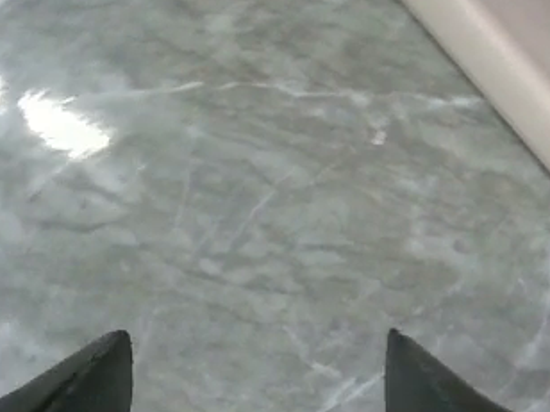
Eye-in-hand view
depth at the point at 245,2: 12.8 in
viewer distance to the point at 165,2: 12.6 in
distance from the point at 265,279 to the point at 245,2: 4.9 in
the point at 440,296 depth (from camera): 12.4 in
the point at 431,173 distance from lens: 12.7 in
depth at the point at 265,279: 12.1 in
the point at 397,227 → the point at 165,2 length: 5.7 in
distance camera to the point at 397,227: 12.5 in
